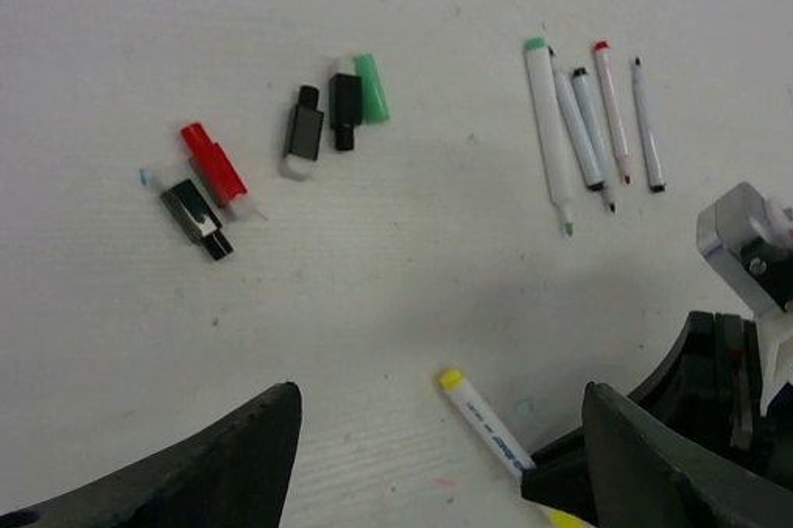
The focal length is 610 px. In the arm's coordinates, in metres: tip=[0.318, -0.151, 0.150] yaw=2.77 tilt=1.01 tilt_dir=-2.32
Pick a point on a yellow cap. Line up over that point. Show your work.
Yellow cap: at (569, 525)
Going straight down, the gripper lands at: (295, 362)
Offset right in the image ≈ 0.136 m
Offset up in the image ≈ -0.087 m
Image right, in the arm's axes = (cos(yaw), sin(yaw)) = (cos(2.77), sin(2.77)) = (-0.932, 0.363)
Image up, in the arm's axes = (-sin(yaw), cos(yaw)) = (-0.363, -0.932)
Move = offset right × image right + offset up × image up = 0.136 × (-0.932, 0.363) + (-0.087) × (-0.363, -0.932) = (-0.095, 0.130) m
New position = tip + move = (0.318, -0.151) + (-0.095, 0.130) = (0.223, -0.021) m
Length of the move = √((-0.095)² + 0.130²) = 0.161 m
Lined up before the move (within 0.02 m)? 0.161 ≥ 0.02, so no
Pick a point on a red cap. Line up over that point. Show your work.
Red cap: at (222, 179)
Going straight down, the gripper lands at: (295, 362)
Offset right in the image ≈ -0.035 m
Offset up in the image ≈ 0.073 m
Image right, in the arm's axes = (cos(yaw), sin(yaw)) = (cos(2.77), sin(2.77)) = (-0.932, 0.363)
Image up, in the arm's axes = (-sin(yaw), cos(yaw)) = (-0.363, -0.932)
Move = offset right × image right + offset up × image up = -0.035 × (-0.932, 0.363) + 0.073 × (-0.363, -0.932) = (0.006, -0.081) m
New position = tip + move = (0.318, -0.151) + (0.006, -0.081) = (0.324, -0.232) m
Length of the move = √(0.006² + (-0.081)²) = 0.081 m
Lined up before the move (within 0.02 m)? 0.081 ≥ 0.02, so no
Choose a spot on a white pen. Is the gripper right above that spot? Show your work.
White pen: at (655, 176)
Going straight down, the gripper lands at: (295, 362)
Offset right in the image ≈ 0.226 m
Offset up in the image ≈ 0.114 m
Image right, in the arm's axes = (cos(yaw), sin(yaw)) = (cos(2.77), sin(2.77)) = (-0.932, 0.363)
Image up, in the arm's axes = (-sin(yaw), cos(yaw)) = (-0.363, -0.932)
Move = offset right × image right + offset up × image up = 0.226 × (-0.932, 0.363) + 0.114 × (-0.363, -0.932) = (-0.252, -0.024) m
New position = tip + move = (0.318, -0.151) + (-0.252, -0.024) = (0.066, -0.175) m
Length of the move = √((-0.252)² + (-0.024)²) = 0.253 m
Lined up (within 0.02 m)? 0.253 ≥ 0.02, so no
